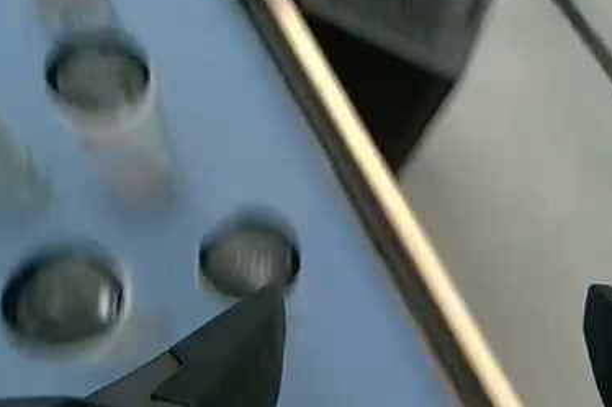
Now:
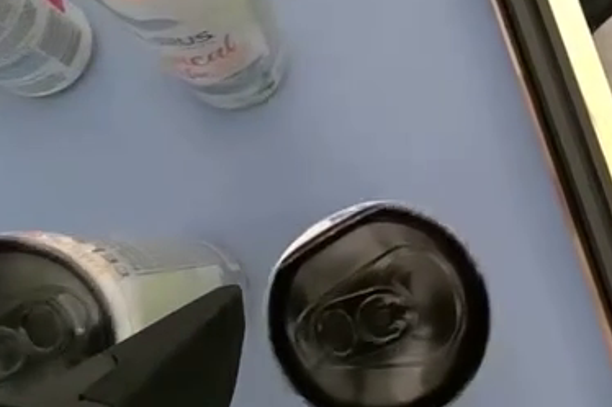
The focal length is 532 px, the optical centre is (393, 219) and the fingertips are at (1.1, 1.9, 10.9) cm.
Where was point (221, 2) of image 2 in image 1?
[152, 147]
